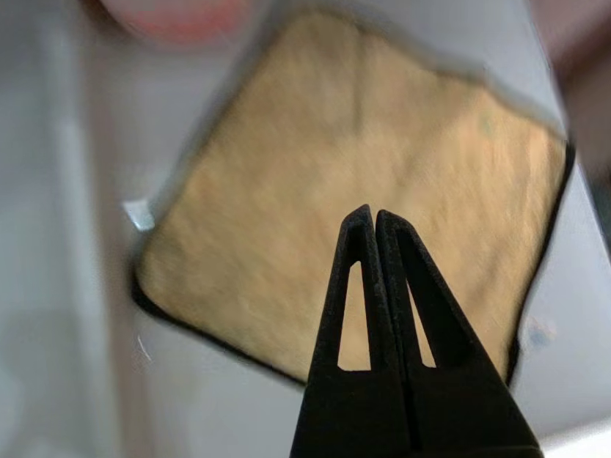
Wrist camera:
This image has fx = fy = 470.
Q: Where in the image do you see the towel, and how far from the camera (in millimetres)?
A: (313,196), 352 mm
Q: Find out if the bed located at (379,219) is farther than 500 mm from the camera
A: I can't answer that: there isn't a bed in the photo.
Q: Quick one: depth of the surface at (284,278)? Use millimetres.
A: ~339 mm
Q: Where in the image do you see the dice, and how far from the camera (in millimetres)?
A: The camera can't see the dice from here.
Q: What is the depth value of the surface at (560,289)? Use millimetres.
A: ~355 mm
